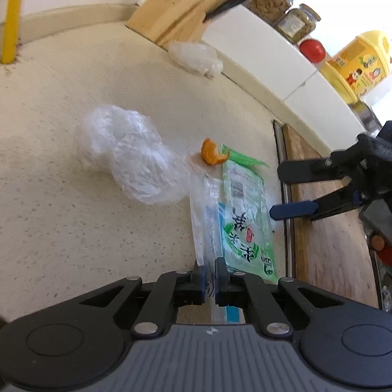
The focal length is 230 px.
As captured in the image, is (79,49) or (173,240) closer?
(173,240)

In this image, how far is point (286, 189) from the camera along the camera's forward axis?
1.051 feet

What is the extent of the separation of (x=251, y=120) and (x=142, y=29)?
0.996ft

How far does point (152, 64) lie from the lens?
12.59 inches

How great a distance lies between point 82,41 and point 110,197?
28.5 centimetres

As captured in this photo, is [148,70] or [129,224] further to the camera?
[148,70]

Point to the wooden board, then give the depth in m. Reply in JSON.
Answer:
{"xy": [327, 228], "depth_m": 0.292}

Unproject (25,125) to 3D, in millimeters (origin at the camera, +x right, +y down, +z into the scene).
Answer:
(-143, -61, 141)

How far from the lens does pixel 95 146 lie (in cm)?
14.6

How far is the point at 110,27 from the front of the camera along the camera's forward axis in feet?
1.079

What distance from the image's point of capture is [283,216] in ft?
0.811

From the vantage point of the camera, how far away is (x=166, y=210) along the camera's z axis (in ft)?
0.589

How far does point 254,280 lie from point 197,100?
30.0 cm

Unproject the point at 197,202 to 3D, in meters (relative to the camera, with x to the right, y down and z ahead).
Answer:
(0.001, 0.005, 0.195)

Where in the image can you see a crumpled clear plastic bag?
(128, 159)

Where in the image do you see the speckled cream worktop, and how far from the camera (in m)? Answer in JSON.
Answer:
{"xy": [43, 211], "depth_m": 0.122}

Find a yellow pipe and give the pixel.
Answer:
(10, 30)

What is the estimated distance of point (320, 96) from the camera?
47.1 centimetres

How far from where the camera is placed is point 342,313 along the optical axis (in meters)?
0.056

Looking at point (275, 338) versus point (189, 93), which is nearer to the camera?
point (275, 338)

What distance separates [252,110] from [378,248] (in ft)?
1.227
